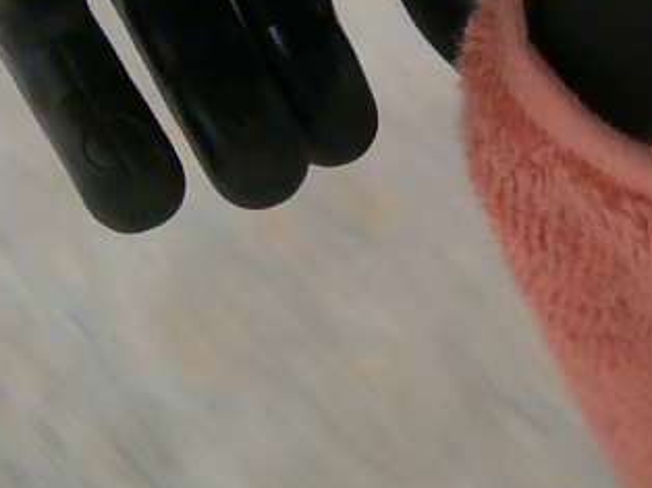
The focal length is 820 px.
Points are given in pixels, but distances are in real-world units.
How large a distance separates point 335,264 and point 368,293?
2.9 cm

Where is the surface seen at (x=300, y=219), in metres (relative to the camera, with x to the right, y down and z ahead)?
(-0.017, -0.017, 0.550)

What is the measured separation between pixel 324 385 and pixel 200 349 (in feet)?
0.281

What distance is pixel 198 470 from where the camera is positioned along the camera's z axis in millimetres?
531

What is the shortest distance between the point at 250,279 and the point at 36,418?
169 millimetres

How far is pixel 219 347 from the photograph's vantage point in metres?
0.542

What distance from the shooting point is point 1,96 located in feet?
1.934

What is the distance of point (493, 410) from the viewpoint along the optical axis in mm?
515

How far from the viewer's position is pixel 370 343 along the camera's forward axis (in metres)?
0.531

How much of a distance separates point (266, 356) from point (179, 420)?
0.070 metres

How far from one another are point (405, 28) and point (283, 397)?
266mm

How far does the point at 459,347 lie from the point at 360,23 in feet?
0.769

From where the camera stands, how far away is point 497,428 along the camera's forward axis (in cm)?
51.3

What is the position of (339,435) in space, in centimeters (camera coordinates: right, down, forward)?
(0.9, 12.1, 52.4)

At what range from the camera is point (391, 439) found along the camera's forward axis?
0.520 metres

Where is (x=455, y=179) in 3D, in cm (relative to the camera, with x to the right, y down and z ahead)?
(8.7, -4.3, 54.2)

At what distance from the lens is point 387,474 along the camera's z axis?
1.695 ft

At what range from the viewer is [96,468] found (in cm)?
53.9
